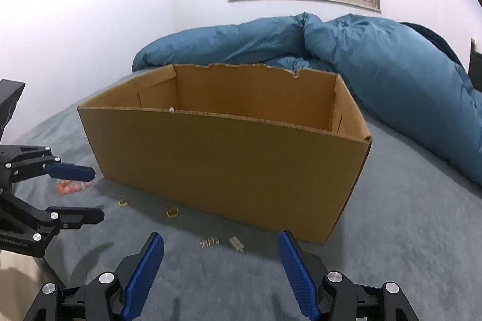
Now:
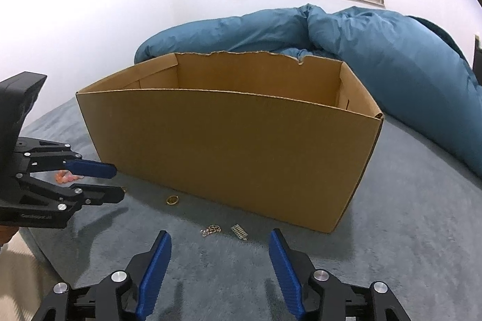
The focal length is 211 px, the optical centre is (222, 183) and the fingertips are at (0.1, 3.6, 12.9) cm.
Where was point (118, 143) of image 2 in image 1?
[118, 157]
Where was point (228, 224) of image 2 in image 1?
[226, 237]
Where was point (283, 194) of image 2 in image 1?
[278, 209]
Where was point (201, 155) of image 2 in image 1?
[200, 173]
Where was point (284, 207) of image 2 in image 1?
[279, 220]
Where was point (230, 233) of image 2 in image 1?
[228, 245]
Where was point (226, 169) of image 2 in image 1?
[224, 186]
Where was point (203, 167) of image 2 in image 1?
[202, 183]
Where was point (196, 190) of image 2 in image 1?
[195, 203]
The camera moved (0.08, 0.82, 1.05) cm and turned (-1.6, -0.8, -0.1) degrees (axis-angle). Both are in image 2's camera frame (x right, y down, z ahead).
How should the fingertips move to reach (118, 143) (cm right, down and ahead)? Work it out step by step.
Match in image 1: (118, 157)
Lens distortion: too large to triangulate
Depth ≈ 20.9 cm
Right of the camera ≈ -11.5 cm
Down from the camera ≈ -4.4 cm
From the fingertips = (right, down, depth) − fingertips = (-11.5, -4.4, 20.9) − (0.1, 3.6, 12.9) = (-11.6, -8.0, 8.0) cm
If I closed now, would that point be between the fingertips? no
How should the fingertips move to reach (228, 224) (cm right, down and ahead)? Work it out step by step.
Match in image 1: (226, 237)
Lens distortion: small
Corrected for the turn = (226, 237) rotated by (1.6, 0.8, 0.1) degrees = (229, 231)
Disparity in y = 231 − 224 = 7 px, too small to triangulate
Depth ≈ 18.1 cm
Right of the camera = (x − centre x) × depth ÷ focal length = (228 − 222) × 18.1 ÷ 211 = 0.5 cm
Down from the camera = (y − centre y) × depth ÷ focal length = (224 − 183) × 18.1 ÷ 211 = 3.5 cm
From the fingertips = (right, down, depth) − fingertips = (0.5, 3.5, 18.1) − (0.1, 3.6, 12.9) = (0.4, -0.1, 5.2) cm
If I closed now, would that point be between the fingertips? no
